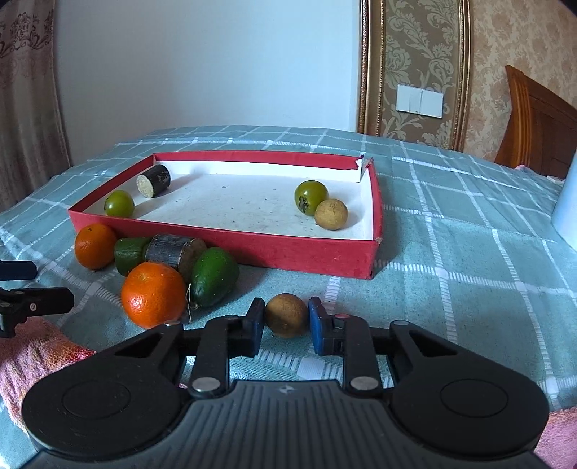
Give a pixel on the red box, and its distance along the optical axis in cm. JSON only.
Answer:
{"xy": [299, 252], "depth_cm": 18.8}

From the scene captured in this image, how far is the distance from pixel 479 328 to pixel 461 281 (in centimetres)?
4.9

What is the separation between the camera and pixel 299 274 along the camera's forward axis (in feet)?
0.659

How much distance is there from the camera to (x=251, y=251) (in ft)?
0.641

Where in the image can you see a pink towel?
[32,356]

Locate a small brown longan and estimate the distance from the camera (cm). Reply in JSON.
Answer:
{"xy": [286, 315], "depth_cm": 12.6}

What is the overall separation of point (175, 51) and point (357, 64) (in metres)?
0.628

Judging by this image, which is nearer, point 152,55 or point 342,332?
point 342,332

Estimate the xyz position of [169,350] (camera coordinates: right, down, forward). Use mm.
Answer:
(-35, 33, 71)

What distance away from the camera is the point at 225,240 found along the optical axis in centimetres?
19.3

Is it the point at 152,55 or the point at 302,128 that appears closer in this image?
the point at 302,128

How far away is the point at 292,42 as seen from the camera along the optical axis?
0.713 meters

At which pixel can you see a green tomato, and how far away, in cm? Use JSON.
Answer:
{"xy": [119, 203], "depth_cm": 24.9}

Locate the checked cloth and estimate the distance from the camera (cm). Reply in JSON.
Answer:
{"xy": [450, 252], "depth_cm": 22.1}

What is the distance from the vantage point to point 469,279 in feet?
0.622

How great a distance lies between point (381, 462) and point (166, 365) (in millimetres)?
60

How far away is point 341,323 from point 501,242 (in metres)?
0.263

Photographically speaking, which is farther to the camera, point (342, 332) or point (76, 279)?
point (76, 279)

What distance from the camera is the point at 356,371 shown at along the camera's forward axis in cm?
6.1

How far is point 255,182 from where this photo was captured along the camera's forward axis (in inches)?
13.27

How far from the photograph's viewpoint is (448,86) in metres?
0.677

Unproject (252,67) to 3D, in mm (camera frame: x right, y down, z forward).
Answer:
(-113, -578, 768)
